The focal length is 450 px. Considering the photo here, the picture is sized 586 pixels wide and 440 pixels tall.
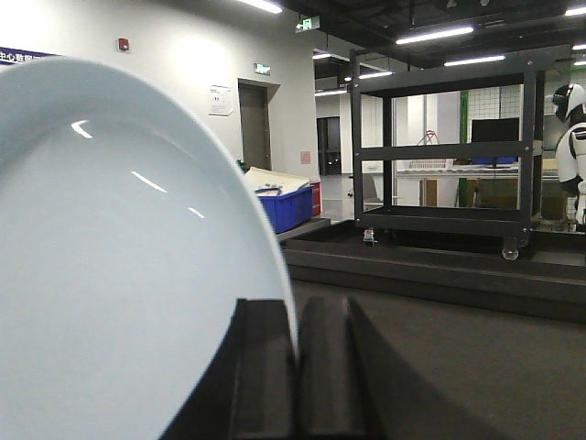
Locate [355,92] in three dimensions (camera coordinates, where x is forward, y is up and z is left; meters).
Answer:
(1.756, 0.435, -0.244)

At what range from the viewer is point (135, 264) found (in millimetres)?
160

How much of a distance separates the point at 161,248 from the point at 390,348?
0.310ft

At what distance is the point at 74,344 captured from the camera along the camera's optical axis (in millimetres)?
161

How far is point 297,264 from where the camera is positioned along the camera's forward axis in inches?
48.57

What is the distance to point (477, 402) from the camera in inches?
25.40

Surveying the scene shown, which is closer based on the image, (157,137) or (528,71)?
(157,137)

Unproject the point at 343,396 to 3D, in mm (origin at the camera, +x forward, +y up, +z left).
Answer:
(78, -33, -9)

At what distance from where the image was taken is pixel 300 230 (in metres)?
1.985

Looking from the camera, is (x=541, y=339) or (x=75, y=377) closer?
(x=75, y=377)

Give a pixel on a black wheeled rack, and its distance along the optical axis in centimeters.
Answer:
(444, 151), 165.4 centimeters

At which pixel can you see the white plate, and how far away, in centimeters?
[120,266], 16.1 centimeters

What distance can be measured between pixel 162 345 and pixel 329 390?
0.091 metres

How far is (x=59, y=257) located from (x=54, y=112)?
0.173 feet

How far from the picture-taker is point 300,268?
1229 millimetres

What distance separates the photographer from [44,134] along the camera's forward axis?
17.0 centimetres

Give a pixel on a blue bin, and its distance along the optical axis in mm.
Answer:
(286, 207), 1893 mm

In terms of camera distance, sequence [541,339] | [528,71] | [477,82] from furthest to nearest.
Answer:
[477,82], [528,71], [541,339]

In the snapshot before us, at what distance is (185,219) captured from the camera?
157mm

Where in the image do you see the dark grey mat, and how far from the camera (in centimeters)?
[476, 368], 73.7 centimeters
